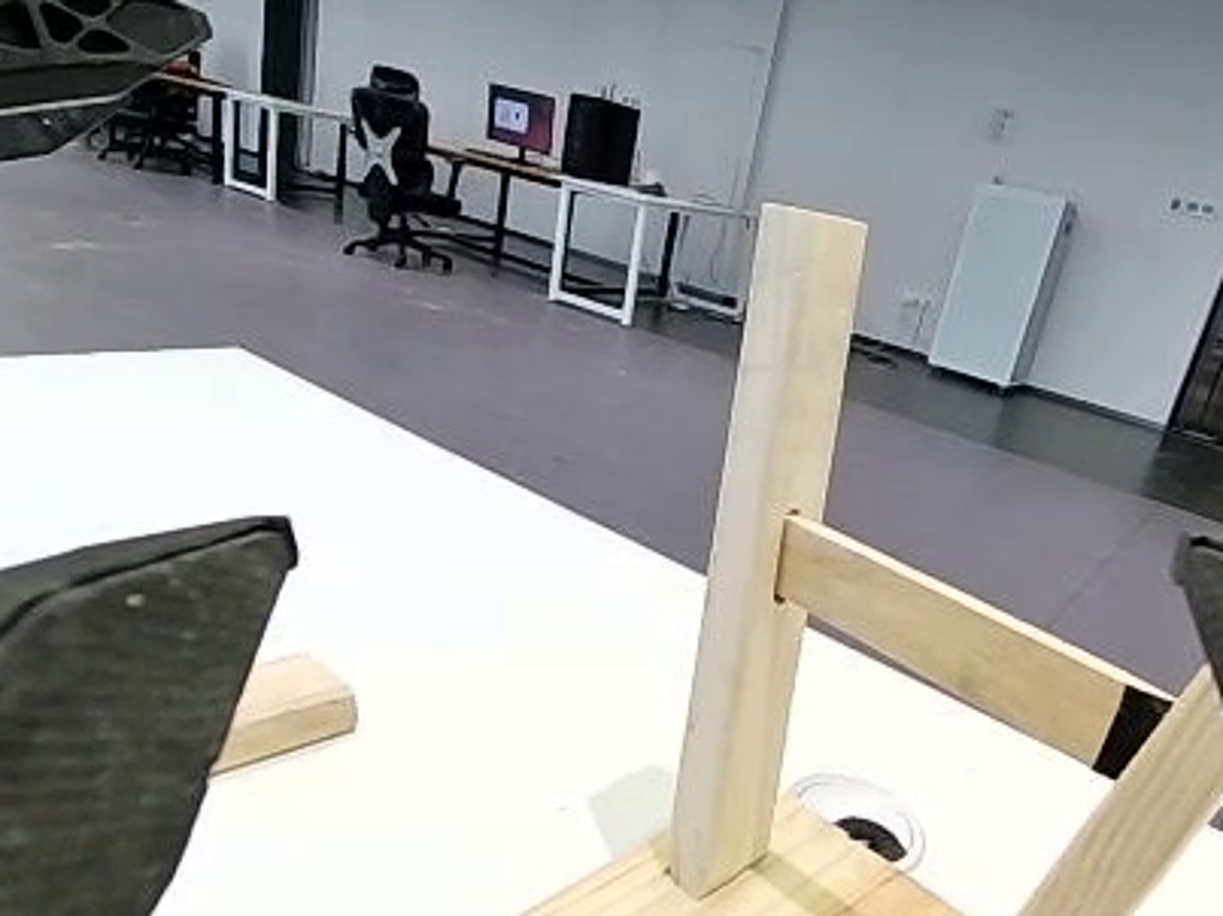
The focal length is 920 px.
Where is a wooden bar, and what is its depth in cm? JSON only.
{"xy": [1039, 683], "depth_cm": 23.8}
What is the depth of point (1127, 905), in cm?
21.9
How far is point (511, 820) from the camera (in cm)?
33.3
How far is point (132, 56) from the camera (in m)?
0.213
